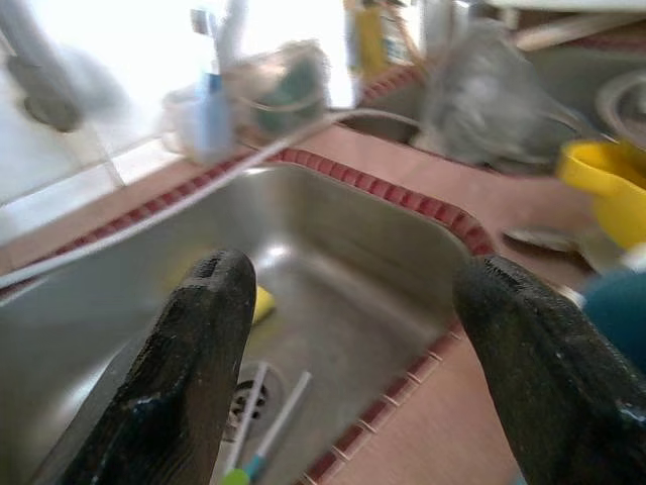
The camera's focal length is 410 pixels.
Q: Guess how far point x=389, y=75 is from the lens. Report lengths in metres.
A: roughly 0.631 meters
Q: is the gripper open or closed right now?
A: Open, fingers spread apart
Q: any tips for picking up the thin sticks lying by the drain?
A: Pinch one gently around its narrow shaft and lift slowly so the fingers don't scrape the basin.
Q: In terms of depth, which comes first from the camera: point x=280, y=88 or point x=387, y=66?
A: point x=280, y=88
Q: What's the z-distance of point x=19, y=144 from the camera in metres?
A: roughly 0.392 meters
Q: Which of these two is further from the camera: point x=392, y=311, the yellow cup seen at x=606, y=191?
A: point x=392, y=311
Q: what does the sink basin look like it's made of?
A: Stainless steel or similar metal
